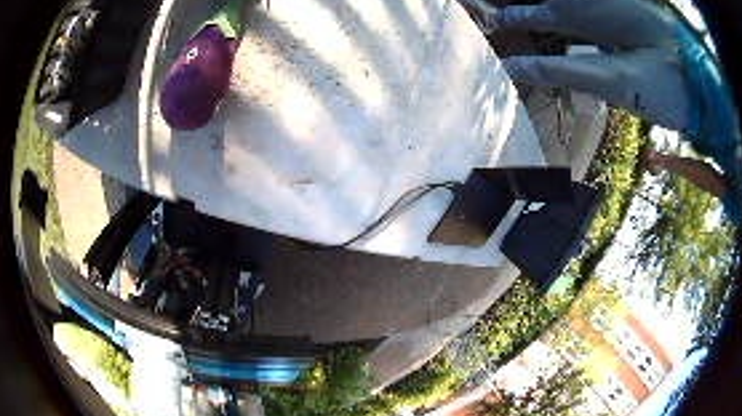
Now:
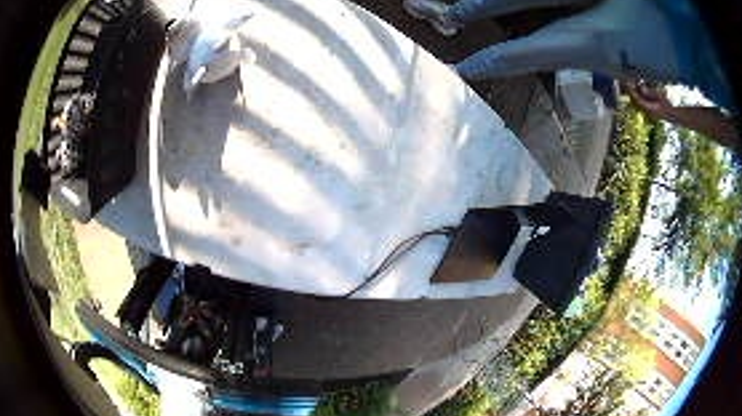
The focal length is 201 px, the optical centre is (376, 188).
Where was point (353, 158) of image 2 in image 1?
[375, 88]
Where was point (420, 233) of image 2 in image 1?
[427, 184]
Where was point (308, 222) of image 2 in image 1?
[315, 154]
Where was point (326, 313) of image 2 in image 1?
[307, 273]
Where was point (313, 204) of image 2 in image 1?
[324, 132]
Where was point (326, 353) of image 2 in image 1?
[305, 315]
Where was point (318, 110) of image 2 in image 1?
[347, 31]
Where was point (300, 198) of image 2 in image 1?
[311, 124]
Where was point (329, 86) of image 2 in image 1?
[362, 10]
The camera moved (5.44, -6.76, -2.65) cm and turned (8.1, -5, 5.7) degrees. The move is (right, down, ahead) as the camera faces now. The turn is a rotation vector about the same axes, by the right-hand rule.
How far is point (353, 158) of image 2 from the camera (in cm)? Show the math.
In image 1: (375, 88)
Lens distortion: too large to triangulate
Depth by eye ≈ 36.4 cm
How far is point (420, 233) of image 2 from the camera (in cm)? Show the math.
In image 1: (427, 184)
Lens distortion: small
Without the rotation = (427, 184) rotated by (-8.1, 5, -5.7) degrees = (447, 207)
Shift in x = 447 − 420 = 27 px
Pixels from centre = 447 − 376 = 71 px
Depth = (focal length × move right − pixels from centre × move ahead) ÷ shift = (201 × 5.44 − 71 × (-2.65)) ÷ 27 = (1093.44 − (-188.15)) ÷ 27 = 1281.59 ÷ 27 = 47.5 cm
